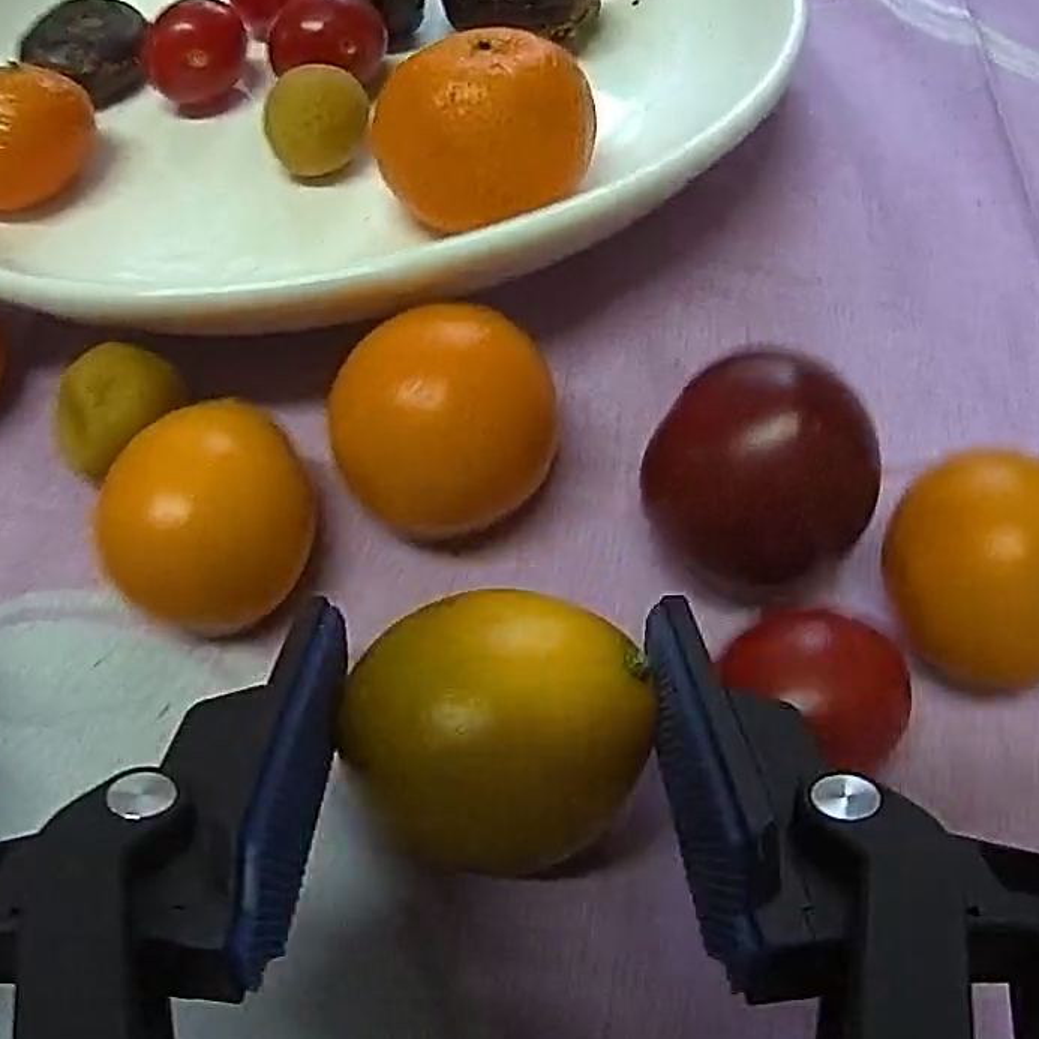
Prompt: Which side, left or right, should the arm veer to deliberately nudge the dark red plum?
Response: right

Prompt: After mirroring the image top-to-bottom, which would appear higher, the dark red plum or the red tomato at pixel (820,688)?
Response: the red tomato

Prompt: For a person facing the camera, which one is on their right, the yellow-green fruit at pixel (492,724) or the dark red plum?
Response: the yellow-green fruit

Prompt: Does a band rising from the image's bottom edge touch the dark red plum before it touches the red tomato at pixel (820,688)?
Response: no

Prompt: If fog creeps into the image from the top edge, which of the orange at pixel (999,567) or the yellow-green fruit at pixel (492,724) is swallowed first?
Response: the orange

Prompt: If the yellow-green fruit at pixel (492,724) drifted to the left in the image, would it gain clearance from the orange at pixel (999,567)?
Response: yes

